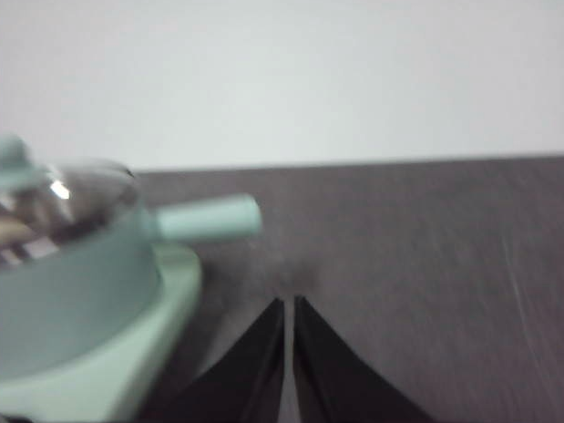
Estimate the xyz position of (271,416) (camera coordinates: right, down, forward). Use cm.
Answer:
(-0.3, 4.9, 9.8)

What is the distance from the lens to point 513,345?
0.31m

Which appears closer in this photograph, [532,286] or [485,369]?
[485,369]

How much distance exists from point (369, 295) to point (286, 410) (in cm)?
14.2

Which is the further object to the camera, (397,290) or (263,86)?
(263,86)

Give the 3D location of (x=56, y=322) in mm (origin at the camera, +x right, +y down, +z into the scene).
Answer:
(-133, 65, 245)

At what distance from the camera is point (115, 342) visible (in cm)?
27.1

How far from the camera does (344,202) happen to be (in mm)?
564

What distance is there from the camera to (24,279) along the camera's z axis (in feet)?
0.74

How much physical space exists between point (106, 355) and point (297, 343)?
0.20m

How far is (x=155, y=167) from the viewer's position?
772 millimetres

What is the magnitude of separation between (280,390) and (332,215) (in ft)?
1.41

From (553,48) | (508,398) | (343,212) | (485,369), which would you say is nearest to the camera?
(508,398)

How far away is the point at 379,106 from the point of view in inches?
25.93

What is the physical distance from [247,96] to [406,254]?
1.294 ft

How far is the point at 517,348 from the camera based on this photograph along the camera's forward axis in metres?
0.31

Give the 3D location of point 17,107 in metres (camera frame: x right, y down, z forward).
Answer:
(-0.482, -0.191, 0.759)

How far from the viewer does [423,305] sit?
14.17 inches

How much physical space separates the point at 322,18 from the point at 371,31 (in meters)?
0.08

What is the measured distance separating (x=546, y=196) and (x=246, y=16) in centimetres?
49.3

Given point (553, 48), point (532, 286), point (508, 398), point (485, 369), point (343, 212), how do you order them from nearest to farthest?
point (508, 398) < point (485, 369) < point (532, 286) < point (343, 212) < point (553, 48)

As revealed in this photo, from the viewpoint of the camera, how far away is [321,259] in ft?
1.45

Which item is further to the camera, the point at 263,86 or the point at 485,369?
the point at 263,86
